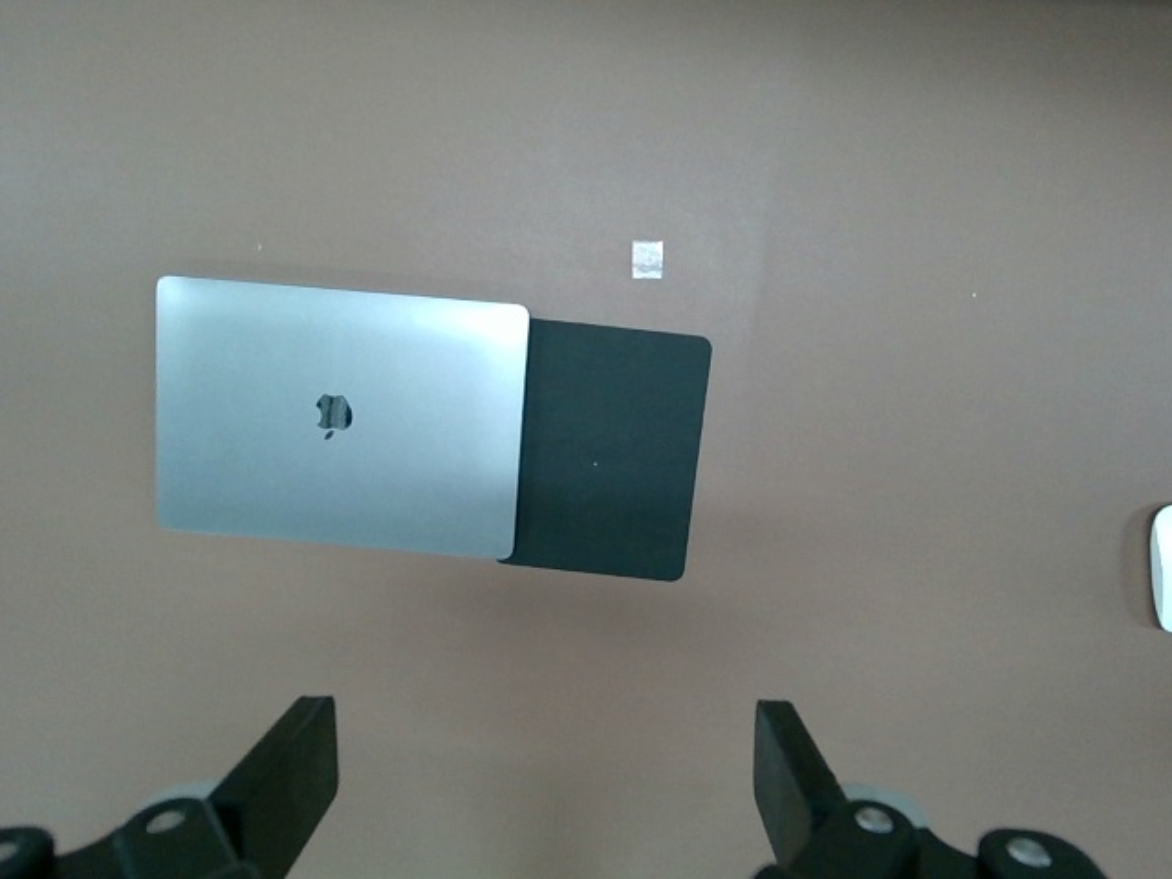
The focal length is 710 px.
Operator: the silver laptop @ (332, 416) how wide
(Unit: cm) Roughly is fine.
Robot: roughly 21 centimeters
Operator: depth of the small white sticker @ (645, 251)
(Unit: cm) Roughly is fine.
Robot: roughly 57 centimeters
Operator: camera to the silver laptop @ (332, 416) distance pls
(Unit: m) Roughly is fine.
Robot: roughly 0.58 meters
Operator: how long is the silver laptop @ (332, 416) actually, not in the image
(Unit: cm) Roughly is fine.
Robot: roughly 30 centimeters
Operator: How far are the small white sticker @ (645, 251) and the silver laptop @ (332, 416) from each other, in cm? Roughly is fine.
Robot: roughly 29 centimeters
